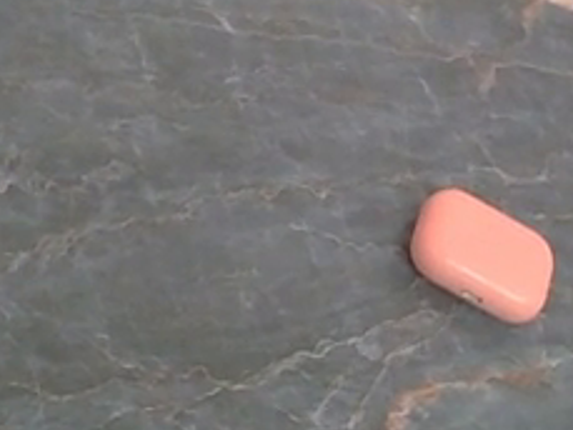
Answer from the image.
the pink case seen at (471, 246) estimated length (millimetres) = 59
